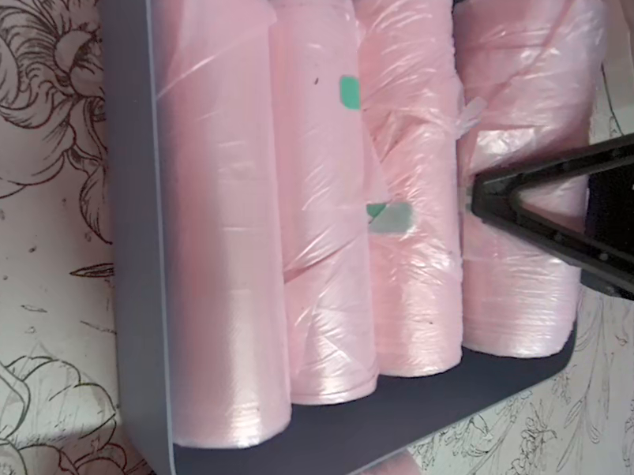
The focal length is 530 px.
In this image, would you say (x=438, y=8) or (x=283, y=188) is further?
(x=438, y=8)

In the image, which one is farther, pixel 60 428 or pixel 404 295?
pixel 404 295

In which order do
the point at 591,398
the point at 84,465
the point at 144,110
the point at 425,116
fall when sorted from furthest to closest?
1. the point at 591,398
2. the point at 425,116
3. the point at 84,465
4. the point at 144,110

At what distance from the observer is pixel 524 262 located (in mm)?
234

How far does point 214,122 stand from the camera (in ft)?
0.463

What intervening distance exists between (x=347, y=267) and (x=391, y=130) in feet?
0.165

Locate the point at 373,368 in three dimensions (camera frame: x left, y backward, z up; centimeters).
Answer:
(-1.7, -19.0, -4.1)

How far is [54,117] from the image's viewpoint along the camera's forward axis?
15.0 centimetres

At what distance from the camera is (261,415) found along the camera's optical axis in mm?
149

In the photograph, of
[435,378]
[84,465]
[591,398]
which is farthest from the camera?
[591,398]

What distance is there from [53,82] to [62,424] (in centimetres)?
9.9

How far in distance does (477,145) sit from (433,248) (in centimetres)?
4.7

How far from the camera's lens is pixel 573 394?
0.440 meters

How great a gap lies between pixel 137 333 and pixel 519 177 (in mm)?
156

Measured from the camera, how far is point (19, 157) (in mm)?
142

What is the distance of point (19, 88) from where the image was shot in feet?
0.466

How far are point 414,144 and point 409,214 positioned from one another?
23mm

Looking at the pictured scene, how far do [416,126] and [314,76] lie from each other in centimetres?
4.8

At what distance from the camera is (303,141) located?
168 millimetres

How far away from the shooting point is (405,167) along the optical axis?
0.659 ft

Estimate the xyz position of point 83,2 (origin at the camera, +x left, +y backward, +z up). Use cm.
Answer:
(7.5, -15.8, 7.1)

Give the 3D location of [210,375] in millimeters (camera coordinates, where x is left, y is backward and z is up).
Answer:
(30, -142, -35)

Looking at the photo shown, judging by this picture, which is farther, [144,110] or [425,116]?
[425,116]
